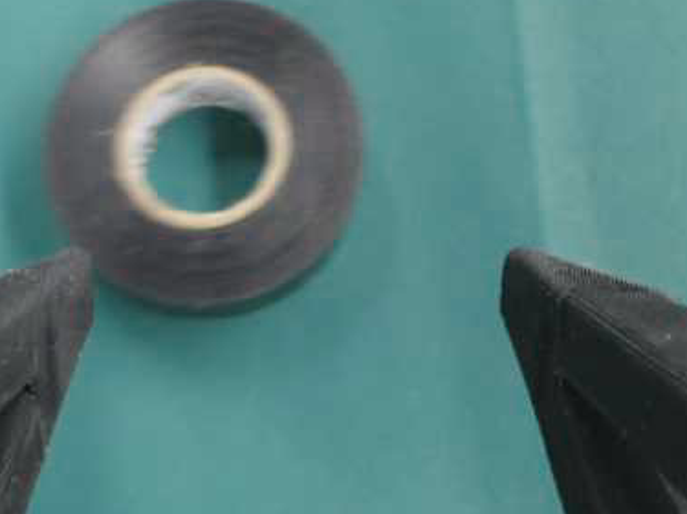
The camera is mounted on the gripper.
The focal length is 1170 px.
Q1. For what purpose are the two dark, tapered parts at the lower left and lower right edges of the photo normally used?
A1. They are normally used for grasping and holding objects.

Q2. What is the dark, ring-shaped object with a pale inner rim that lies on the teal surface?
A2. It is a roll of black tape.

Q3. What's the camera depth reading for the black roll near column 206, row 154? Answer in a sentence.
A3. The estimated depth of the black roll near column 206, row 154 from the camera is 10.6 inches.

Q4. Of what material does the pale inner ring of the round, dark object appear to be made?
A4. The pale inner ring appears to be made of cardboard.

